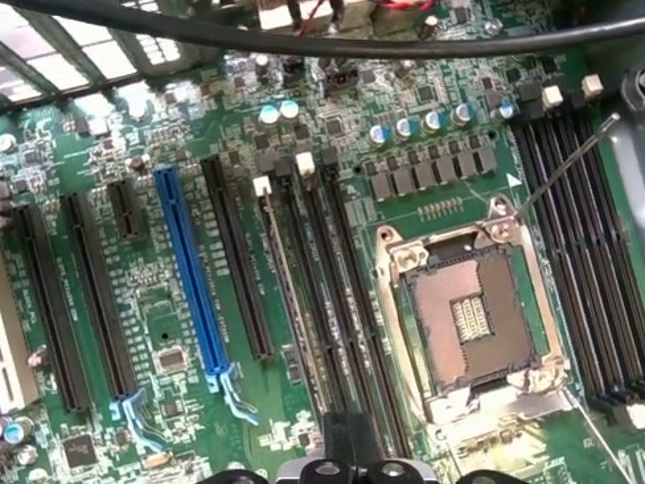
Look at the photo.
How far away does the square metal CPU socket at x=468, y=322 sit from the point where this was shot? Answer in a sentence.
Relative to the camera, the square metal CPU socket at x=468, y=322 sits at a depth of 24.1 centimeters.
How wide does the hand have to open to take the square metal CPU socket at x=468, y=322? Answer in a sentence.
In reality, the square metal CPU socket at x=468, y=322 is 7.8 centimeters wide.
